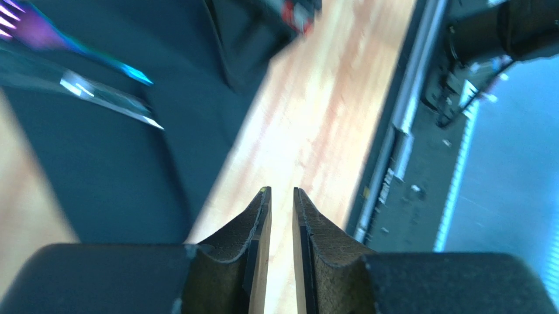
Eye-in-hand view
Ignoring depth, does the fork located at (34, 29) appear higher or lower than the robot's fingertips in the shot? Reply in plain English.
In the shot, the fork located at (34, 29) appears higher than the robot's fingertips.

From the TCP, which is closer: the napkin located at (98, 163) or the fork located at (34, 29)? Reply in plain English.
For the napkin located at (98, 163) versus the fork located at (34, 29), the item nearer the tool tip is the napkin.

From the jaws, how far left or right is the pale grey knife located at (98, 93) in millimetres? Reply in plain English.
The sideways correction needed to align the end effector with the pale grey knife located at (98, 93) is 128 millimeters to the left.

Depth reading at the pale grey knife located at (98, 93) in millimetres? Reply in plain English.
The distance from the camera to the pale grey knife located at (98, 93) is 195 millimeters.

